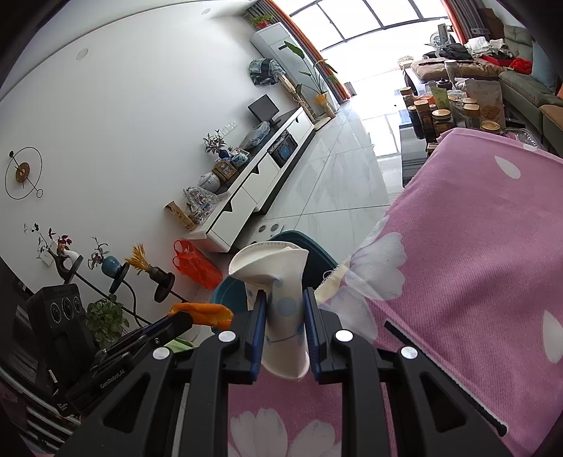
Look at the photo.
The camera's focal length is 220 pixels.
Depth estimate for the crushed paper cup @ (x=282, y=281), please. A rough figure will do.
The camera is 0.1m from the crushed paper cup @ (x=282, y=281).
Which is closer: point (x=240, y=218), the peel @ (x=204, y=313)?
Should be the peel @ (x=204, y=313).
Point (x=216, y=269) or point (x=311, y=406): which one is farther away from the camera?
The more distant is point (x=216, y=269).
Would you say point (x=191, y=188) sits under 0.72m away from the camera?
no
